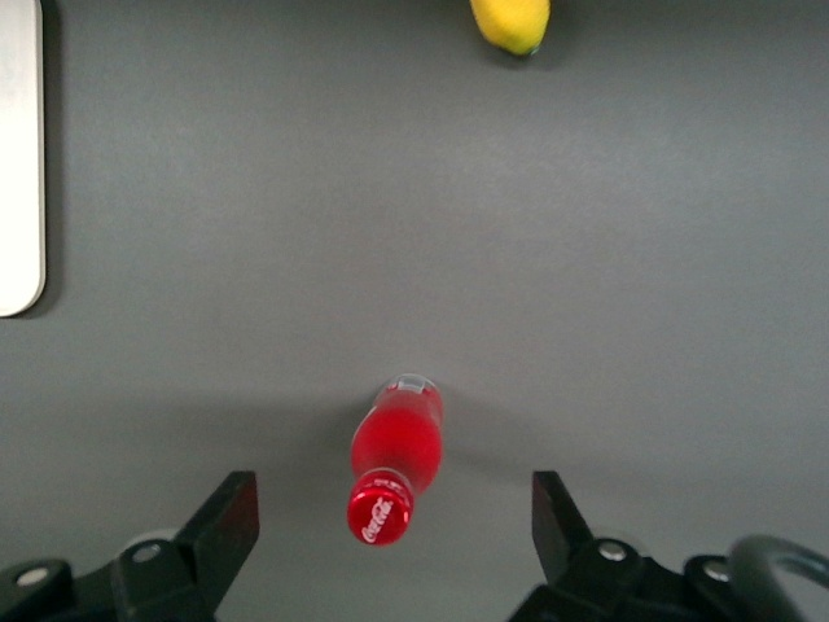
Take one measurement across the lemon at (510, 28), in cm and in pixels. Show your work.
Physical size ≈ 5.0 cm
Edge pixels: (478, 28), (545, 28)
Size in pixels = 545 - 478 = 67 px
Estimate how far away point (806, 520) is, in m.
0.389
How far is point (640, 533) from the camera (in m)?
0.393
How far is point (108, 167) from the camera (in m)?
0.388
